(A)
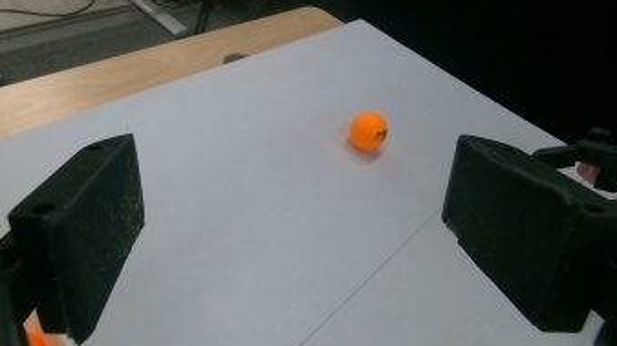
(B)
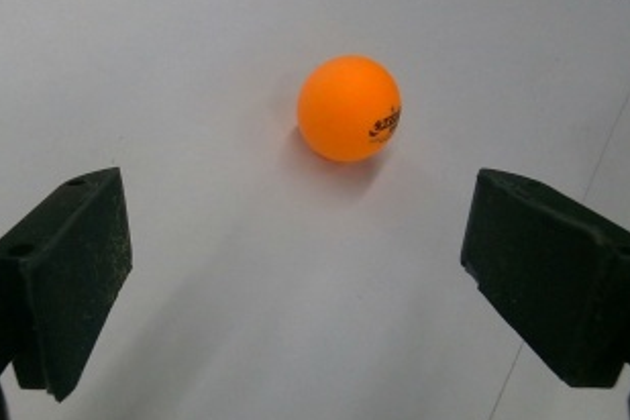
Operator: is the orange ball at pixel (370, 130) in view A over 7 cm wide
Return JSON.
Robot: {"answer": false}
